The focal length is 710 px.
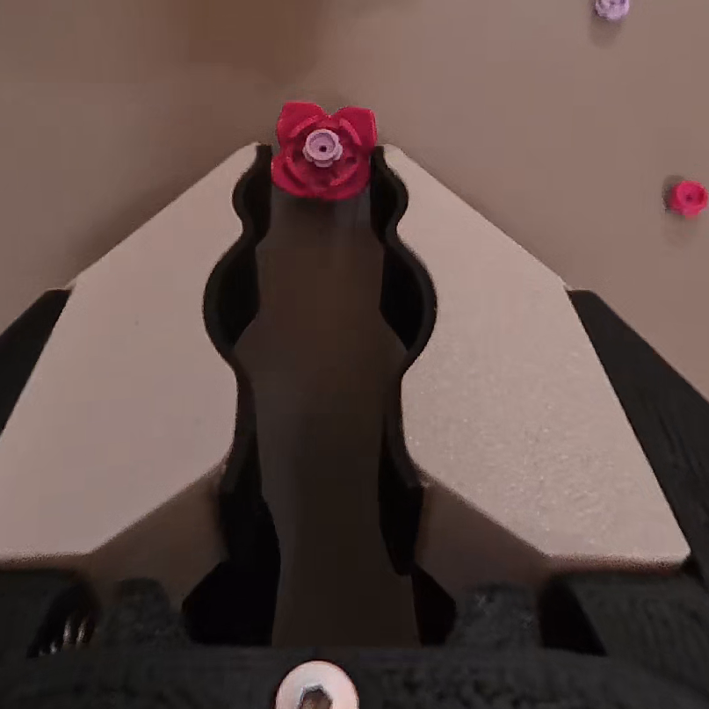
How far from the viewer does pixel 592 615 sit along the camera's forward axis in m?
0.066

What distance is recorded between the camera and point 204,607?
146 mm

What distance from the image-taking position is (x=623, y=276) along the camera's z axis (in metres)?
0.153

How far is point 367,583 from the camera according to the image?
0.146 meters

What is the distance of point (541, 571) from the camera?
69 mm

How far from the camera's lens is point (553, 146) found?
0.157 meters

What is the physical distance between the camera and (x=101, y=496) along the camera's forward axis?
0.072 meters
